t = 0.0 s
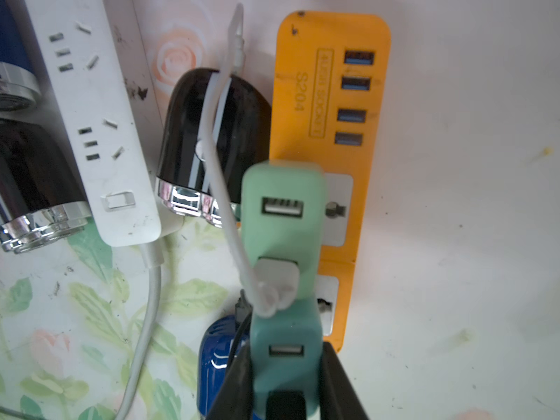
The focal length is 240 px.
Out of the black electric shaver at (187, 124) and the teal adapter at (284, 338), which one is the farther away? The black electric shaver.
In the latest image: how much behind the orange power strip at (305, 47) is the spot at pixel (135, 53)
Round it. 0.03 m.
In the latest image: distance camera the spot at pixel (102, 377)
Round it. 0.20 m.
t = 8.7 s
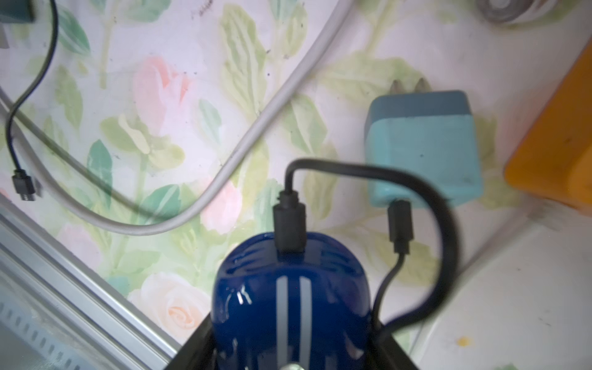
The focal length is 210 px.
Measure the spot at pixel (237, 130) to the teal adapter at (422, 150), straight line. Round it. 0.10 m.
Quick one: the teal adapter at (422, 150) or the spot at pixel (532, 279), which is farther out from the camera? The spot at pixel (532, 279).
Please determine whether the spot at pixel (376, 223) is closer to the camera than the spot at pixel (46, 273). Yes.
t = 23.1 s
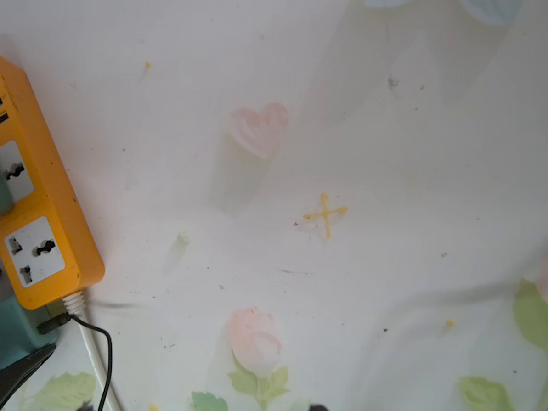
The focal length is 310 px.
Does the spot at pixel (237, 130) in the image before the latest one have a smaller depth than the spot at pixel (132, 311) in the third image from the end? Yes.
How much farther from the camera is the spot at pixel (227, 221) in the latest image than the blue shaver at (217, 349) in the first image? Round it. 0.06 m.
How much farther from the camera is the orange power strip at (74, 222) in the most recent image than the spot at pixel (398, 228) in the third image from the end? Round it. 0.04 m.
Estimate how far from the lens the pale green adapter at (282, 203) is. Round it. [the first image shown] 0.08 m.
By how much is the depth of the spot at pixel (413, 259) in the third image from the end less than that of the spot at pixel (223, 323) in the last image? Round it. 0.05 m.
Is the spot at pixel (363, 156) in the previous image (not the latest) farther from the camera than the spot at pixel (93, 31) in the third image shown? No.
